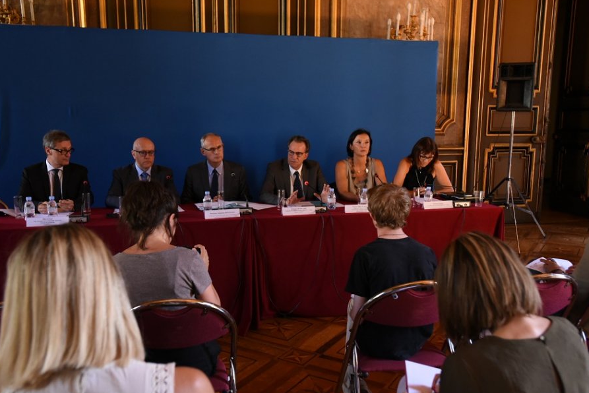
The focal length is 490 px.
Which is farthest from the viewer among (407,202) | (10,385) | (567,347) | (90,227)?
(90,227)

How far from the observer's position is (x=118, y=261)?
1.55 m

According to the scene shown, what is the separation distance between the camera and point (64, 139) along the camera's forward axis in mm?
3232

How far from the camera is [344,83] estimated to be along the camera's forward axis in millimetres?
4641

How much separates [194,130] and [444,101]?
2.96 meters

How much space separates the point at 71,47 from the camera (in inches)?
156

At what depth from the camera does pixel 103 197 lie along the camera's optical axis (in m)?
4.20

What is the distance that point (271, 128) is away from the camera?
4.51 metres

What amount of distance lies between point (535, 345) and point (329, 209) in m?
2.19

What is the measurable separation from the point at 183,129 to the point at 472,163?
3.42 m

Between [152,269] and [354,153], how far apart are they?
251 cm

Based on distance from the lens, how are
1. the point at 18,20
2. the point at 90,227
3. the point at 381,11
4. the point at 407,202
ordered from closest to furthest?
the point at 407,202
the point at 90,227
the point at 18,20
the point at 381,11

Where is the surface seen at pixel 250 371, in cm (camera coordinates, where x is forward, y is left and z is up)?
(244, 22, -88)

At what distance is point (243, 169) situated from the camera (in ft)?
12.6

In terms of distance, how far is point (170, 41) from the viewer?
4182mm

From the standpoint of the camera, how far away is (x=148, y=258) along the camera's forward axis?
5.12 feet

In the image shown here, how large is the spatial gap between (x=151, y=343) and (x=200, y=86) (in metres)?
3.20

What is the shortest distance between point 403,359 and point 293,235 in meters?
1.28

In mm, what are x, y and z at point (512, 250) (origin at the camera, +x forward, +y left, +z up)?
(1036, -460, -115)

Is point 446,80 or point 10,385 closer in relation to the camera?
point 10,385

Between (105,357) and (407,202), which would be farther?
(407,202)

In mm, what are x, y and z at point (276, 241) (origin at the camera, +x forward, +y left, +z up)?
(2866, 105, -263)

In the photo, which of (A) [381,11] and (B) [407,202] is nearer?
(B) [407,202]
